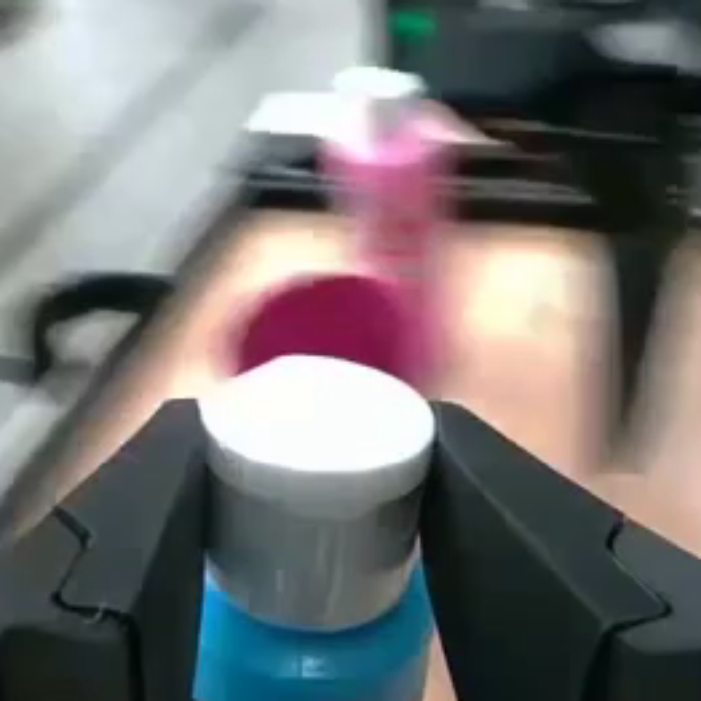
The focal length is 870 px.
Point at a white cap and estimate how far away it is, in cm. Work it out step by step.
Location: (319, 424)
Edges: (318, 357), (318, 627)
Apparent size = 627 - 357 = 270 px
Physical size ≈ 3.2 cm
Depth = focal length · physical size / apparent size = 870 · 3.2 / 270 = 10.3 cm
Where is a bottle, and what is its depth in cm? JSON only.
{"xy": [314, 627], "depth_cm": 9.6}
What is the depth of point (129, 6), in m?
3.918
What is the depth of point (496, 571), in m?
0.076
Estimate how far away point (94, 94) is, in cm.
317.6
